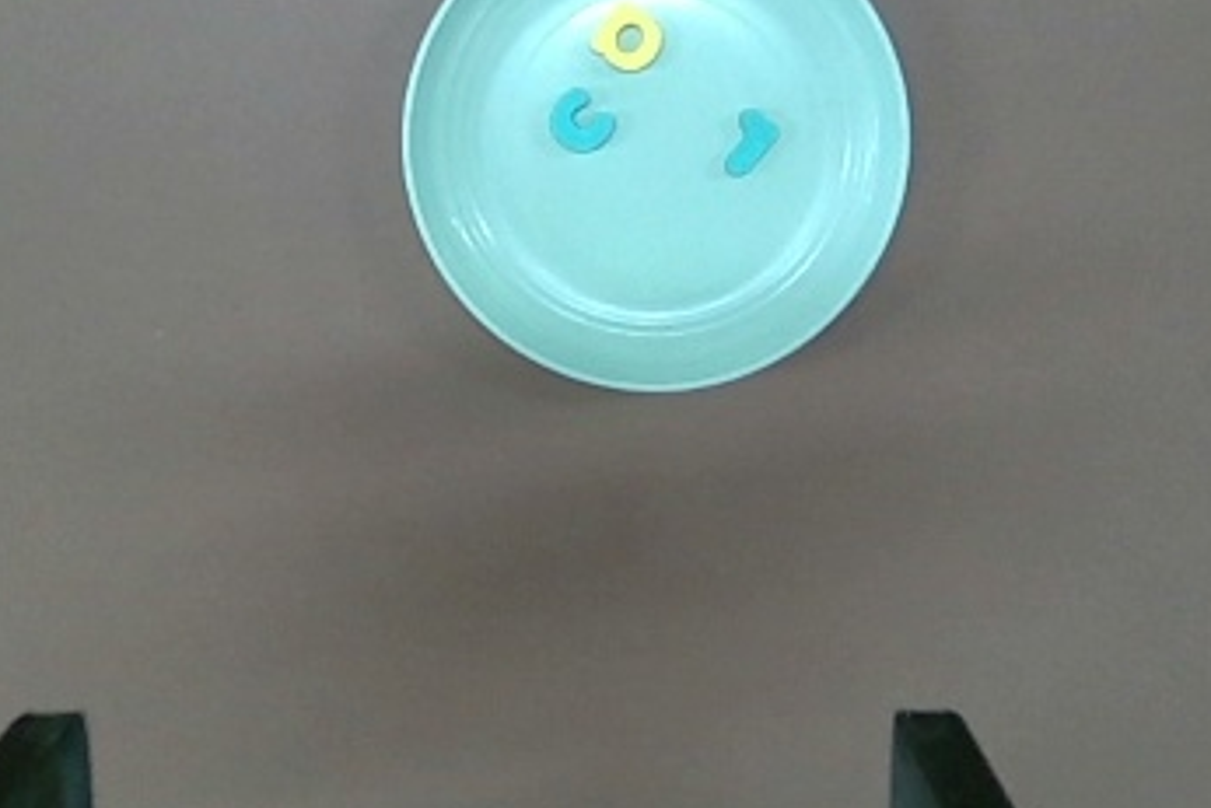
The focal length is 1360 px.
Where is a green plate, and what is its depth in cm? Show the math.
Location: (659, 127)
Edges: (404, 139), (908, 139)
Apparent size = 908 - 404 = 504 px
Physical size ≈ 19.6 cm
Distance from the camera = focal length × physical size / apparent size = 1360 × 19.6 / 504 = 52.9 cm
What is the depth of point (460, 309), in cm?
56.5
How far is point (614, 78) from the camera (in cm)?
54.3
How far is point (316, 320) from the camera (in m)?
0.57
